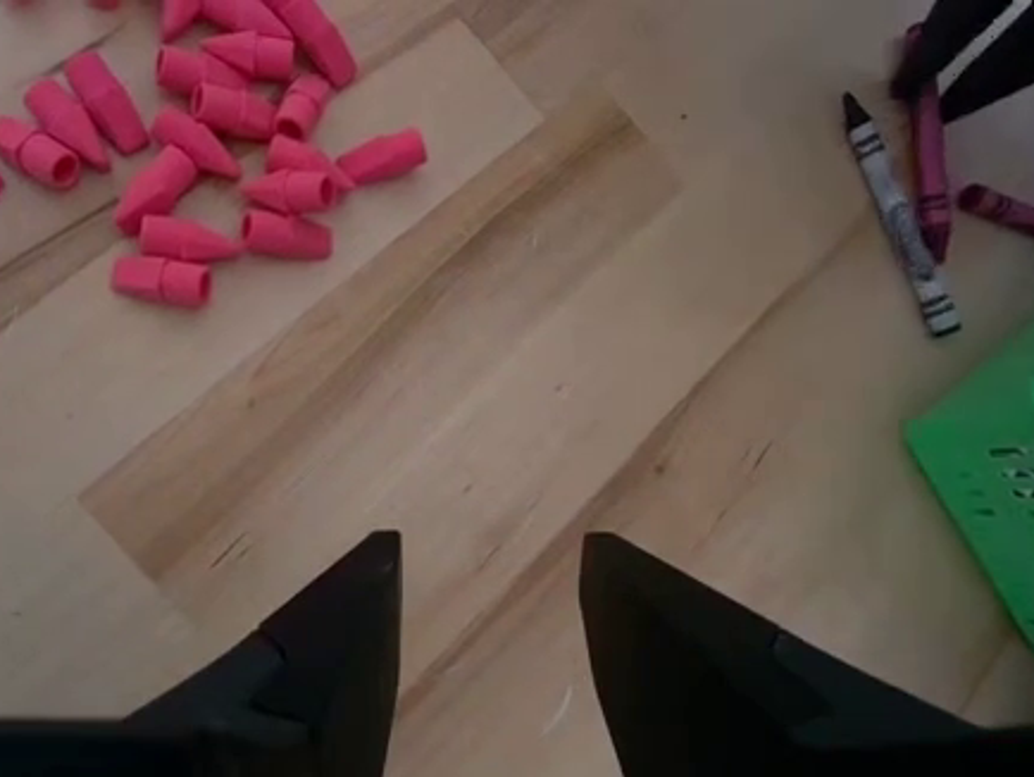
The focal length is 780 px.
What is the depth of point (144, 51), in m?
0.207
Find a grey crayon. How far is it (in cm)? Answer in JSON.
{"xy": [894, 213], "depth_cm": 27.0}
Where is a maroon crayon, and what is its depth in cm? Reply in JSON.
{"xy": [997, 206], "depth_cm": 28.0}
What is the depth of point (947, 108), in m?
0.280
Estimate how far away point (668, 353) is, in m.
0.238
